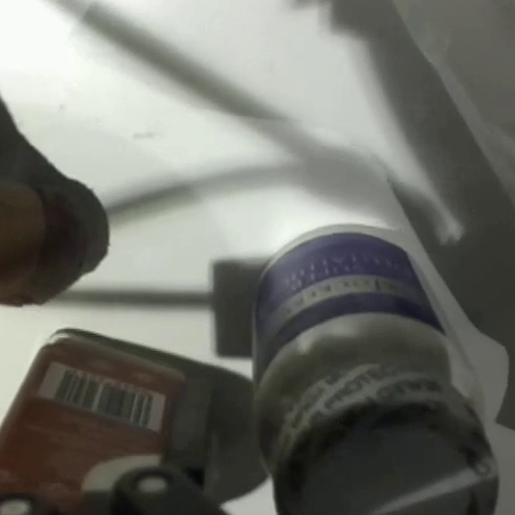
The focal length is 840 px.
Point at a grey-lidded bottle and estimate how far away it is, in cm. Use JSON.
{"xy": [370, 430], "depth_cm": 14.2}
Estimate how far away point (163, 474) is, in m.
0.121
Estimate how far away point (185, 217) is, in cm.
21.6
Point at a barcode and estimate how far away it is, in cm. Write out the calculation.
Position in the image: (82, 390)
Endpoints: (43, 378), (163, 414)
Size in the image = √((163 − 43)² + (414 − 378)²) = 125 px
True size ≈ 3.0 cm
Depth = focal length × true size ÷ size in the image = 840 × 3.0 ÷ 125 = 20.2 cm
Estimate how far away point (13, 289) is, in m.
0.193
